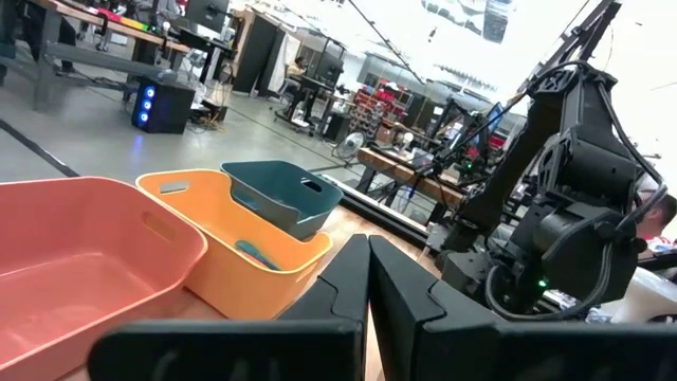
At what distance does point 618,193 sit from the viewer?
32.8 cm

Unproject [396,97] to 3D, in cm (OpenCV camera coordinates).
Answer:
(75.6, -131.2, 468.8)

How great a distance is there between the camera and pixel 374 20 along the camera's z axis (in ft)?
15.684

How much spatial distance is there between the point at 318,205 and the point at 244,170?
15.2 cm

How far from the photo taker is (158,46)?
332.2 centimetres

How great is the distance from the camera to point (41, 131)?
242.7 centimetres

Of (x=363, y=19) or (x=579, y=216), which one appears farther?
(x=363, y=19)

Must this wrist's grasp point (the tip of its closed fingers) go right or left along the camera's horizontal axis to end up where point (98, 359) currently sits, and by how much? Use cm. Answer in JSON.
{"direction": "left", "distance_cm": 3.5}

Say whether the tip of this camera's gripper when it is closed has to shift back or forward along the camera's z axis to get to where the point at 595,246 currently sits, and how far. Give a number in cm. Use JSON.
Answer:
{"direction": "forward", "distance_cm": 16.6}

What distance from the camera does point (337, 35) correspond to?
16.300 ft

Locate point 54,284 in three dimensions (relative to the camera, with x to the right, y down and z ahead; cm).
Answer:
(-24.1, 7.6, 28.6)

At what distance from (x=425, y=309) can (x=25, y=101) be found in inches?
150.93

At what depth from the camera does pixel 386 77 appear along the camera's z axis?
16.127ft

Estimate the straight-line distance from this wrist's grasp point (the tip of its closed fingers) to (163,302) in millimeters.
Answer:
232

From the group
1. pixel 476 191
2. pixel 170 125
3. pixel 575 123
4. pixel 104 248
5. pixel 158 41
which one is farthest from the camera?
pixel 170 125

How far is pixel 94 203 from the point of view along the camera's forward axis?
0.323 meters

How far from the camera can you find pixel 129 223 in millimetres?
331

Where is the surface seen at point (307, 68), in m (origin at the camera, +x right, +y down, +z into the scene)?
(-0.481, -1.798, 4.901)

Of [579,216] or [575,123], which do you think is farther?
[575,123]

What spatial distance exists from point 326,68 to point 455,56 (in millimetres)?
1787

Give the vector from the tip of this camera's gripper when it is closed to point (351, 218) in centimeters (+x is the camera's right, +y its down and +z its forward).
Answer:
(1.4, 3.6, 65.6)

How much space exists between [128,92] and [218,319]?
3942 mm

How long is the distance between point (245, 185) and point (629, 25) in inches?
196.02

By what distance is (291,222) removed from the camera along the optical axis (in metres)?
0.467

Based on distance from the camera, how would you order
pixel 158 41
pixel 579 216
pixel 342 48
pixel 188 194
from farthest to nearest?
pixel 342 48 → pixel 158 41 → pixel 188 194 → pixel 579 216

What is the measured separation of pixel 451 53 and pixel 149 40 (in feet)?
12.027

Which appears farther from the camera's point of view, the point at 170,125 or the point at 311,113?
the point at 311,113
